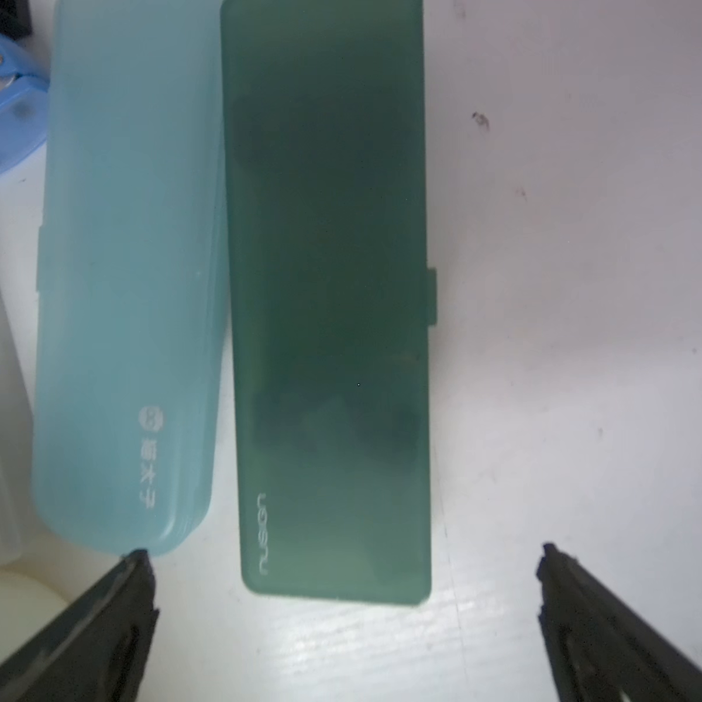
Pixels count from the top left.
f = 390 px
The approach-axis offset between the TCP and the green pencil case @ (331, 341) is 6 cm.
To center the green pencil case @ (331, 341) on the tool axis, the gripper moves 0 cm left and 3 cm up.
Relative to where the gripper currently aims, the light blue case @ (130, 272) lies 8 cm left and 4 cm up.
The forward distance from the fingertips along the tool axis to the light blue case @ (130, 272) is 9 cm.
